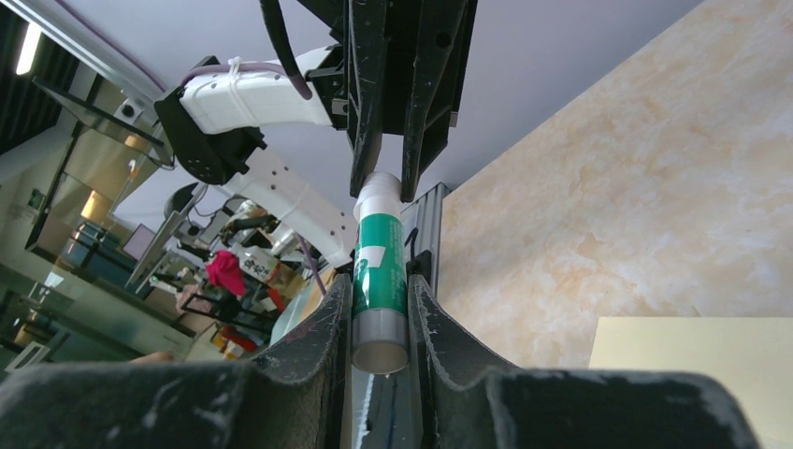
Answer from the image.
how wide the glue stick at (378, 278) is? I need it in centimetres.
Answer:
1.8 cm
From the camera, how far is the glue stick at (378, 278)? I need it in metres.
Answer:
0.136 m
